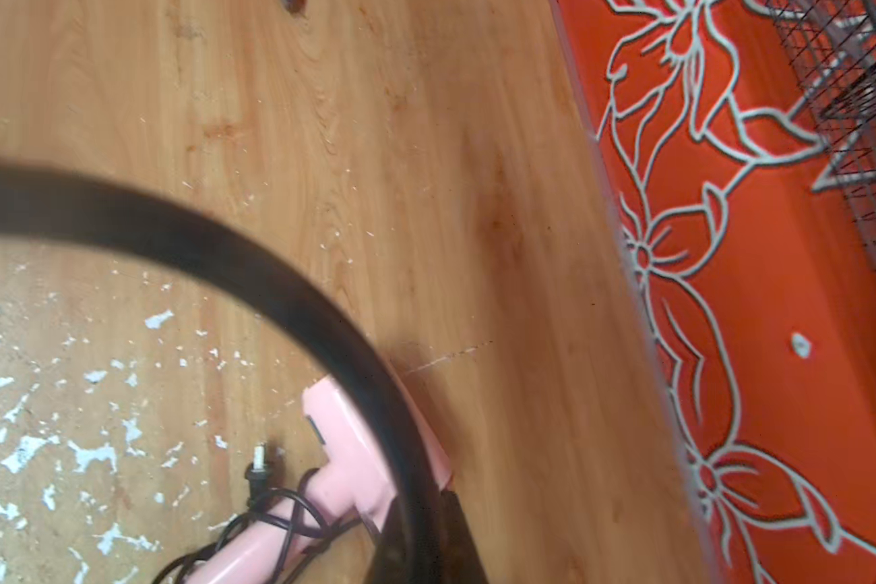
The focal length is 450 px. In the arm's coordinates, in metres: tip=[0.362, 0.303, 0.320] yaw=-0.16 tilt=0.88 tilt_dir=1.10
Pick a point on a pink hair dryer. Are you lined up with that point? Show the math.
Pink hair dryer: pixel (224, 573)
Going straight down, the gripper lands at: (294, 463)
Offset right in the image ≈ -0.041 m
Offset up in the image ≈ -0.060 m
Image right, in the arm's axes = (cos(yaw), sin(yaw)) = (cos(-0.16), sin(-0.16)) = (0.987, -0.159)
Image up, in the arm's axes = (-sin(yaw), cos(yaw)) = (0.159, 0.987)
Move = offset right × image right + offset up × image up = -0.041 × (0.987, -0.159) + (-0.060) × (0.159, 0.987) = (-0.050, -0.053) m
Goal = tip + move = (0.362, 0.303) + (-0.050, -0.053) = (0.312, 0.250) m
Distance to move = √((-0.050)² + (-0.053)²) = 0.073 m
Lined up (within 0.02 m)? 0.073 ≥ 0.02, so no
